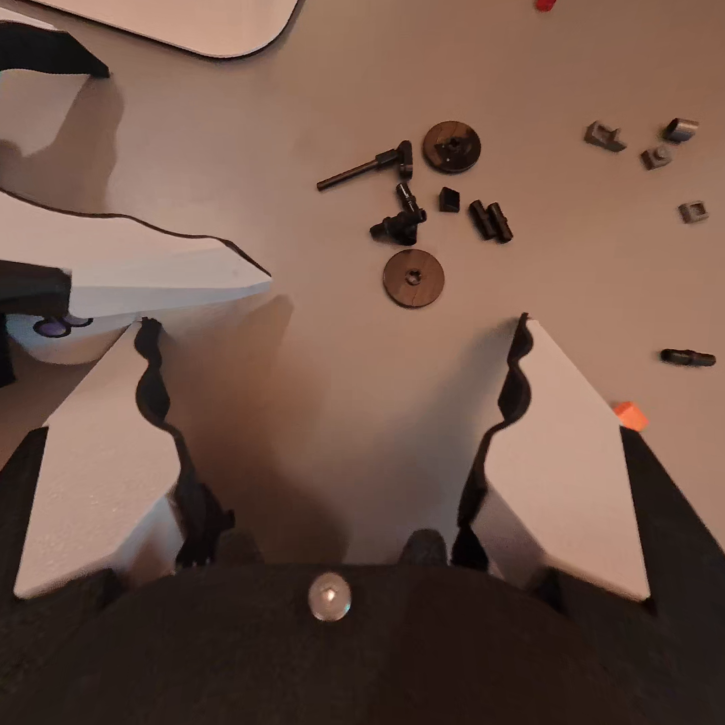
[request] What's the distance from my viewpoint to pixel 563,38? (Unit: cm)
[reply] That's 16.6 cm.
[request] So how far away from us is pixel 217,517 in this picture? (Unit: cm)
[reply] 13.1 cm.
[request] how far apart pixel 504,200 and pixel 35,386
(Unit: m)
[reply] Best guess: 0.200 m.
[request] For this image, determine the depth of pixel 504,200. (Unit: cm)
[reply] Depth: 15.4 cm.
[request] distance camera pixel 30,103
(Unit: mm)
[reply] That's 144 mm.
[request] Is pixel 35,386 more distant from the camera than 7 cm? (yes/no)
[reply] yes
